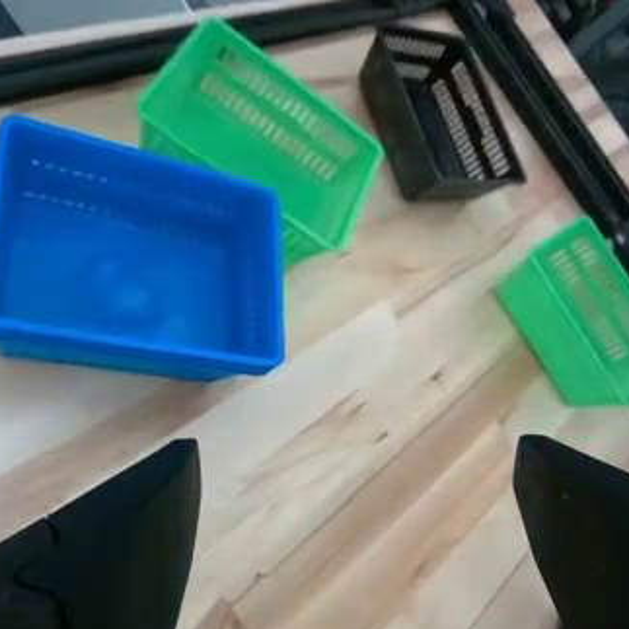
> In 3D, how far are the fingertips from the green basket near (230, 113) (centimeters)? Roughly is fine.
40
> In 3D, how far are the fingertips from the blue basket near (127, 269) (centimeters)? Roughly is fine.
30
